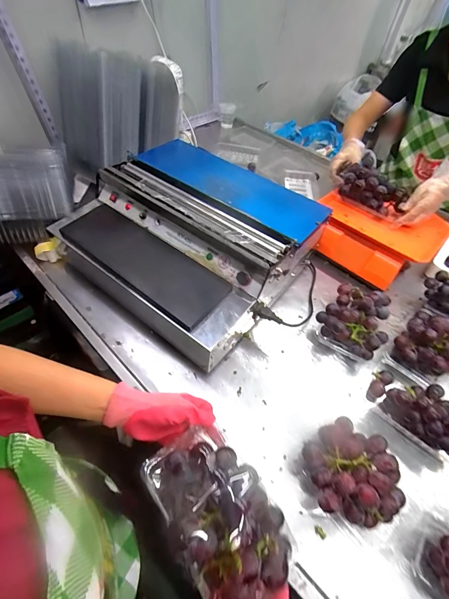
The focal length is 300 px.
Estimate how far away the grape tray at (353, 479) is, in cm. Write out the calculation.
Endpoints: (333, 422), (376, 526)
Real size ~ 17.3 cm
Apparent size = sqrt((376 - 333)**2 + (526 - 422)**2) = 113 px
Depth = focal length * real size / apparent size = 300 * 17.3 / 113 = 45.9 cm
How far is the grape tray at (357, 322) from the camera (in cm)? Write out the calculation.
Endpoints: (354, 286), (354, 359)
Real size ~ 15.7 cm
Apparent size = 359 - 286 = 73 px
Depth = focal length * real size / apparent size = 300 * 15.7 / 73 = 64.5 cm
